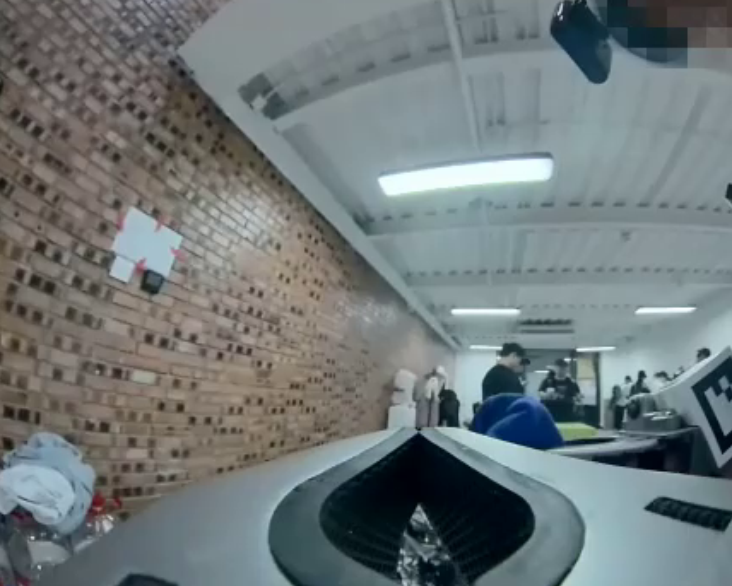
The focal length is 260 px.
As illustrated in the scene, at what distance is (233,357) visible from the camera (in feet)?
4.785

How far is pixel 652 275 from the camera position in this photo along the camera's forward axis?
92.26 inches

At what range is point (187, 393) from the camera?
118.6cm

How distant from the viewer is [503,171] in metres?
1.399

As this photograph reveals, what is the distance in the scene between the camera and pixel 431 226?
2608 millimetres

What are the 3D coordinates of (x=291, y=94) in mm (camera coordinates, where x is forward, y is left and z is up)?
(1637, 580, 1415)

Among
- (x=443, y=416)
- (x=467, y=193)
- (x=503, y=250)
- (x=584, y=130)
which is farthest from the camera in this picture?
(x=443, y=416)

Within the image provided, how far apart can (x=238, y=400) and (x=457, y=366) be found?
4061 millimetres

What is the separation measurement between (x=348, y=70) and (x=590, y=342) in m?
4.915

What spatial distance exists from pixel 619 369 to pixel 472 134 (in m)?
4.736

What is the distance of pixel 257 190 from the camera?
1630 millimetres

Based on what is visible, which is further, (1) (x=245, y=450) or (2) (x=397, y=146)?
(2) (x=397, y=146)

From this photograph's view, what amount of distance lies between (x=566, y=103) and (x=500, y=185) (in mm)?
921

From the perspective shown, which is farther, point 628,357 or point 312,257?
point 628,357

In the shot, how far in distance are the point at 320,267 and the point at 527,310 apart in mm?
3443

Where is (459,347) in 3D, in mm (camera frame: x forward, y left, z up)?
(4673, -1765, -1054)

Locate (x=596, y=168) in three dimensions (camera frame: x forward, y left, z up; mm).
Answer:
(1506, -1819, 1071)

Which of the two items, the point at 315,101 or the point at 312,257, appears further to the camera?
the point at 312,257

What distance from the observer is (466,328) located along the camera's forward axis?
4.293 metres

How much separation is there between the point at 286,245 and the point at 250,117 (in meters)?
0.902

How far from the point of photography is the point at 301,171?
6.475ft

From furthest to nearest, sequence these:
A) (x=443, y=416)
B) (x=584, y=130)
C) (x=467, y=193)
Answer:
(x=443, y=416) > (x=467, y=193) > (x=584, y=130)

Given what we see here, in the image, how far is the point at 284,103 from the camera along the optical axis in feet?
5.546
